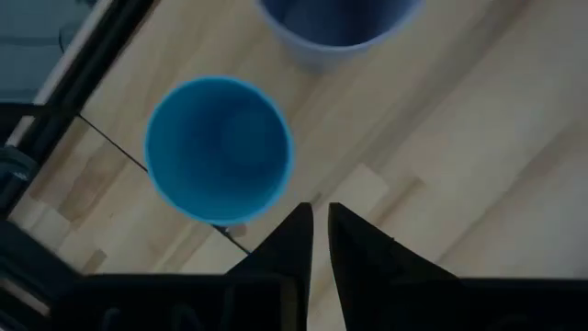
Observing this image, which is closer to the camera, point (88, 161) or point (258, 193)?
point (258, 193)

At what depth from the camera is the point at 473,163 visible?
0.978 feet

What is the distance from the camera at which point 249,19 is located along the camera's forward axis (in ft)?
0.780

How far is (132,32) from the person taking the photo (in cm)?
27.6

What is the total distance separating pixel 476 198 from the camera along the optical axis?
30.5cm

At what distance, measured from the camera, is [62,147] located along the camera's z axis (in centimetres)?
30.3

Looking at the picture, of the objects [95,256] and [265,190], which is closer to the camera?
[265,190]

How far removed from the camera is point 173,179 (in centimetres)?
16.9

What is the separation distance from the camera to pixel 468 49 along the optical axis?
0.278 m

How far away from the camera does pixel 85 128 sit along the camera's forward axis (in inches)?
11.76

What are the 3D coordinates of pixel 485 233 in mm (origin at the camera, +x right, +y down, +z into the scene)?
(200, 69, 312)

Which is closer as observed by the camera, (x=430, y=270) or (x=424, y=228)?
(x=430, y=270)

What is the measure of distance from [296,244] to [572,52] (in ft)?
1.167

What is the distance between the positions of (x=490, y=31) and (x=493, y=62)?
2.8cm

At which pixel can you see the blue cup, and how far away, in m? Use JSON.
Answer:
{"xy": [219, 149], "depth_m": 0.248}

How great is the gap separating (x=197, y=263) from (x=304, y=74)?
22.7cm

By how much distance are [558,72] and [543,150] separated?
2.95 inches

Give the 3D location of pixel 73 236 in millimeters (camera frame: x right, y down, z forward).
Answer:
(-242, 75, 320)
